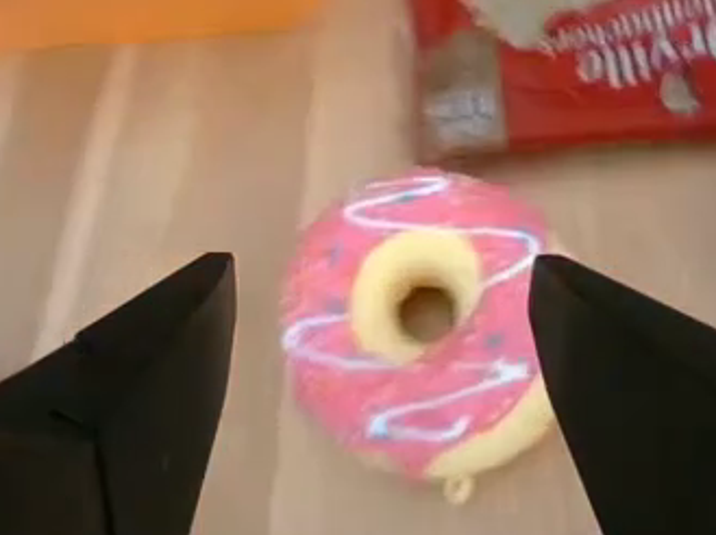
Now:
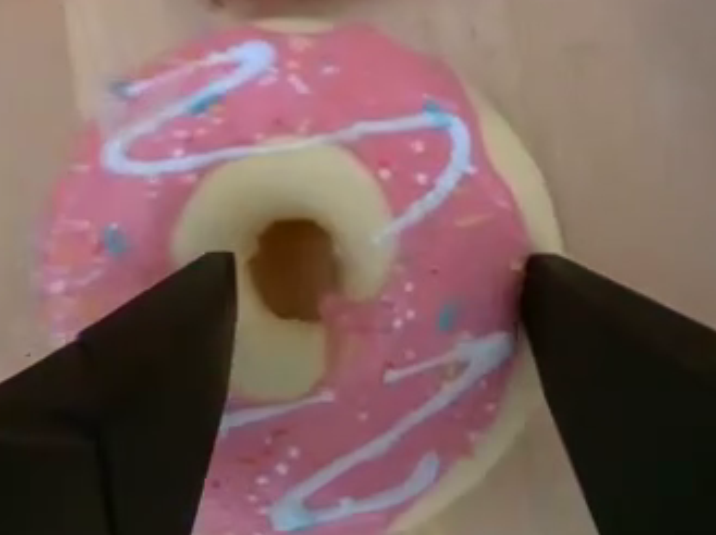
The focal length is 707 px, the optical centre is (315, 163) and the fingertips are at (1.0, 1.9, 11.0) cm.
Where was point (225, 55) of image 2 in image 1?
[424, 178]
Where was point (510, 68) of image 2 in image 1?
[591, 243]
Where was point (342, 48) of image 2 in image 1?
[485, 189]
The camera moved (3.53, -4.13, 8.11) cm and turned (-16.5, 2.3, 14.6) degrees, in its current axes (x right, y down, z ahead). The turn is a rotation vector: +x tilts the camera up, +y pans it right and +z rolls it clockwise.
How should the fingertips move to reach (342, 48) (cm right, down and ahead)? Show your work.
In image 1: (485, 189)
Lens distortion: small
Without the rotation = (485, 189) rotated by (16.5, -2.3, -14.6) degrees = (436, -58)
Shift in y = -58 - 48 = -106 px
Pixels from centre = -58 - 163 = -221 px
Depth = (focal length · move down - pixels from centre · move ahead) / shift = (707 · (-4.13) - (-221) · 8.11) / (-106) = (-2919.91 - (-1792.31)) / (-106) = -1127.6 / (-106) = 10.6 cm
Right of the camera = (x - centre x) · depth / focal length = (342 - 315) · 10.6 / 707 = 0.4 cm
Down from the camera = (y - centre y) · depth / focal length = (48 - 163) · 10.6 / 707 = -1.7 cm
From the fingertips = (right, down, depth) - fingertips = (0.4, -1.7, 10.6) - (1.0, 1.9, 11.0) = (-0.6, -3.6, -0.4) cm
Between the fingers? no
